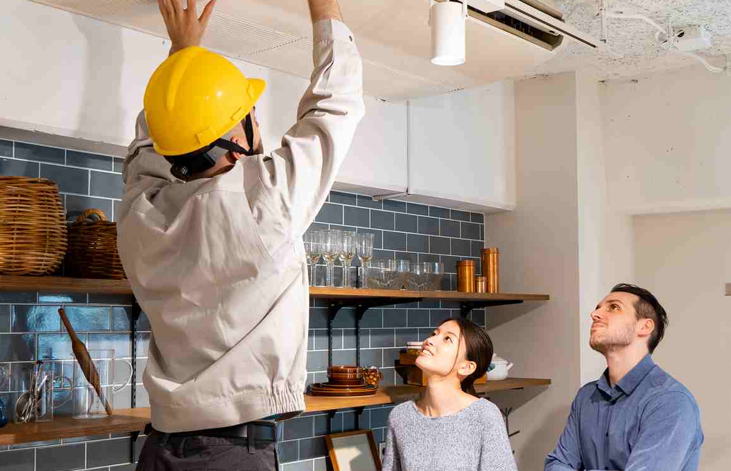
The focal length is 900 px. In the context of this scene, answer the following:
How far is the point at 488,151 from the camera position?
14.0 feet

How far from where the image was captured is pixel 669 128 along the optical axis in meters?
4.29

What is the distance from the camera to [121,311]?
9.17 feet

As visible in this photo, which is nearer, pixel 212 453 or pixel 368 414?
pixel 212 453

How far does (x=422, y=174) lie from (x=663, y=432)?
163 cm

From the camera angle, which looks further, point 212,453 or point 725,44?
point 725,44

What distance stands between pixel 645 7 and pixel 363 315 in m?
1.64

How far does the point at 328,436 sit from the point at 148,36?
1.63m

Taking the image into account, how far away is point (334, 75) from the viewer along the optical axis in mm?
2010

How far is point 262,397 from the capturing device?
1835mm

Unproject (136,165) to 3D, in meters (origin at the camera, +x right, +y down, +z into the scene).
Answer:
(-0.53, -0.16, 2.09)

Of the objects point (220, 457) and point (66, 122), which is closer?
point (220, 457)

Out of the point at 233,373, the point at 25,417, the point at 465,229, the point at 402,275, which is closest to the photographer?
the point at 233,373

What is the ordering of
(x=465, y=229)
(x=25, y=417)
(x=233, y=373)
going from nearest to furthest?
1. (x=233, y=373)
2. (x=25, y=417)
3. (x=465, y=229)

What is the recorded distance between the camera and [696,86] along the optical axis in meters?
4.22

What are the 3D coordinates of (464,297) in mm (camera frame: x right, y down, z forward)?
(420, 266, 3818)

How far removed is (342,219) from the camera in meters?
3.70

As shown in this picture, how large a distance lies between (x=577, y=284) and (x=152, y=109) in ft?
8.88

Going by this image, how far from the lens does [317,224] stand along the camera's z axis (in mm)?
3541

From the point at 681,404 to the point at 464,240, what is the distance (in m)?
1.86

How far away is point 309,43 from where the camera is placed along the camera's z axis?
2859 mm

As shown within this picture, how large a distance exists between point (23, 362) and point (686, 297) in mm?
3116

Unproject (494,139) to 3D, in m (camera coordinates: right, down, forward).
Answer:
(0.62, -0.45, 4.32)
